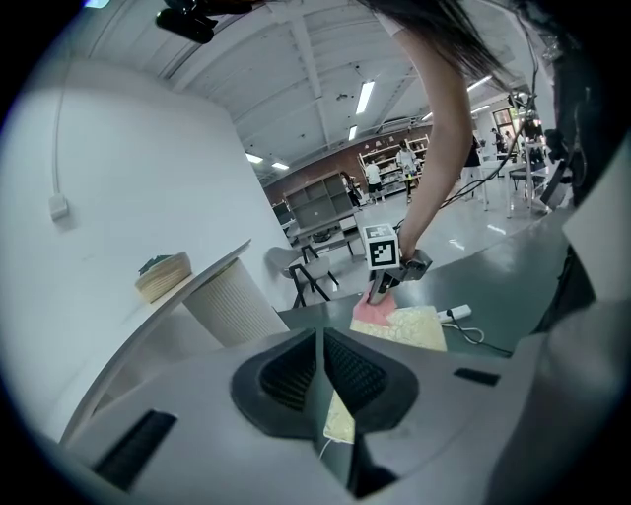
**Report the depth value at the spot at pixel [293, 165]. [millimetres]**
5038 millimetres

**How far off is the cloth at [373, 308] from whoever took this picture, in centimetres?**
36.7 centimetres

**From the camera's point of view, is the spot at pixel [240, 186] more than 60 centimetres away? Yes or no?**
Yes

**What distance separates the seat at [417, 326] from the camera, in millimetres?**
325 millimetres

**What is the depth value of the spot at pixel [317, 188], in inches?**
82.2 inches

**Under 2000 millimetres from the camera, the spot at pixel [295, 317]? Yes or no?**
Yes

